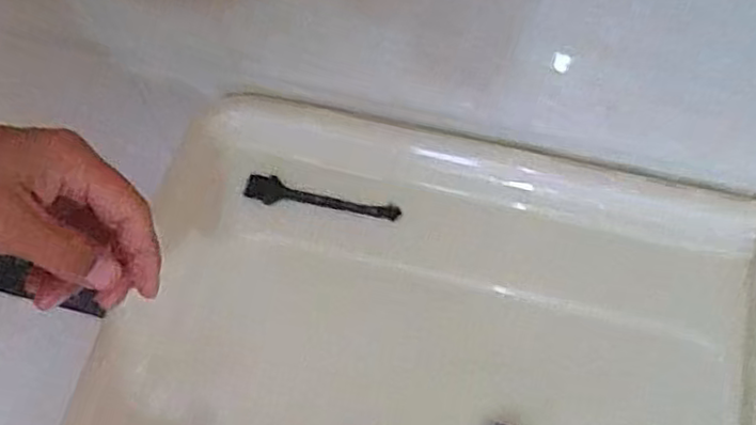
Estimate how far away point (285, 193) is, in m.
0.507
